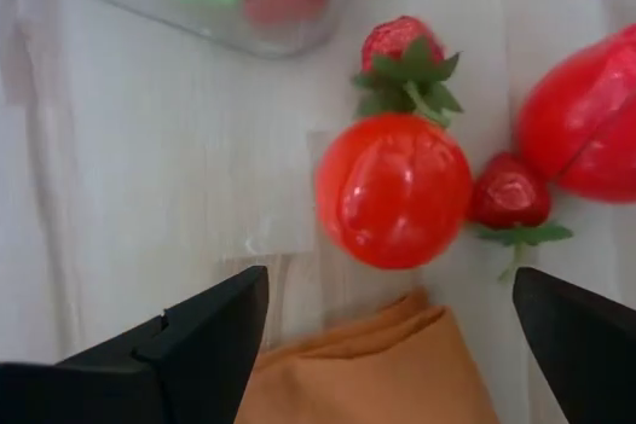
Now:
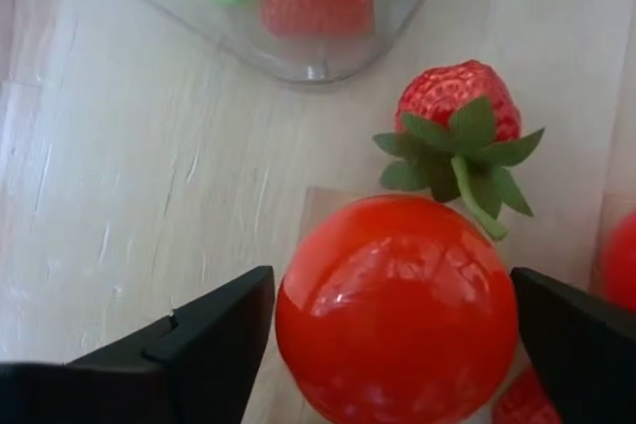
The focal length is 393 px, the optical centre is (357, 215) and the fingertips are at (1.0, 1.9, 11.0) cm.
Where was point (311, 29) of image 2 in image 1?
[290, 14]
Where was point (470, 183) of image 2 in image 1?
[421, 95]
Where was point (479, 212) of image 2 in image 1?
[430, 113]
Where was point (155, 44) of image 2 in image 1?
[158, 50]
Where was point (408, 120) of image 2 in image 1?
[374, 62]
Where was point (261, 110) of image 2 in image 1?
[257, 84]
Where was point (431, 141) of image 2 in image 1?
[391, 73]
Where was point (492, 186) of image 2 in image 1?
[433, 97]
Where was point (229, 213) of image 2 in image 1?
[253, 165]
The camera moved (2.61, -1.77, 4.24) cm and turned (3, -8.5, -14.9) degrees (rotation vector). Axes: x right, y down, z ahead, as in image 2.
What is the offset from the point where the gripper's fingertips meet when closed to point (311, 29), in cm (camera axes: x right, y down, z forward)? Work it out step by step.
In image 1: (290, 14)
Lens distortion: small
Corrected for the turn = (290, 14) rotated by (-3, 8.5, 14.9) degrees = (399, 37)
Disparity in x = 399 - 311 = 88 px
Pixels from centre = 399 - 357 = 42 px
Depth = (focal length × move right - pixels from centre × move ahead) / disparity = (393 × 2.61 - 42 × 4.24) / 88 = (1025.73 - 178.08) / 88 = 847.65 / 88 = 9.6 cm
Right of the camera = (x - centre x) × depth / focal length = (311 - 357) × 9.6 / 393 = -1.1 cm
Down from the camera = (y - centre y) × depth / focal length = (29 - 215) × 9.6 / 393 = -4.5 cm
From the fingertips = (right, down, depth) - fingertips = (-1.1, -4.5, 9.6) - (1.0, 1.9, 11.0) = (-2.1, -6.4, -1.4) cm
Between the fingers? no
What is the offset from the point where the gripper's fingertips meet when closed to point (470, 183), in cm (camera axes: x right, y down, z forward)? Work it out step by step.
In image 1: (421, 95)
Lens distortion: small
Corrected for the turn = (421, 95) rotated by (-3, 8.5, 14.9) degrees = (508, 141)
Disparity in y = 141 - 183 = -42 px
Pixels from centre = 141 - 215 = -74 px
Depth = (focal length × move down - pixels from centre × move ahead) / disparity = (393 × (-1.77) - (-74) × 4.24) / (-42) = (-695.61 - (-313.76)) / (-42) = -381.85 / (-42) = 9.1 cm
Right of the camera = (x - centre x) × depth / focal length = (470 - 357) × 9.1 / 393 = 2.6 cm
Down from the camera = (y - centre y) × depth / focal length = (183 - 215) × 9.1 / 393 = -0.7 cm
From the fingertips = (right, down, depth) - fingertips = (2.6, -0.7, 9.1) - (1.0, 1.9, 11.0) = (1.6, -2.6, -1.9) cm
Between the fingers? no
